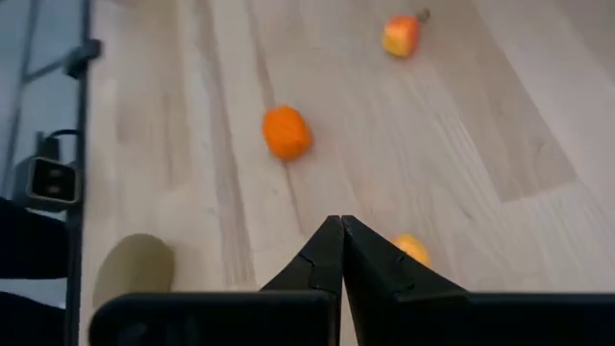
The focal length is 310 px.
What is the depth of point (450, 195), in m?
0.217
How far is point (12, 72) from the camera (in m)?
2.102
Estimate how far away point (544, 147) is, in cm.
20.7
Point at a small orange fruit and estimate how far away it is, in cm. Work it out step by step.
Pixel: (286, 134)
Endpoints: (274, 109), (298, 157)
Apparent size = √((298 - 274)² + (157 - 109)²) = 54 px
Real size ≈ 4.3 cm
Depth = focal length × real size / apparent size = 310 × 4.3 / 54 = 24.7 cm
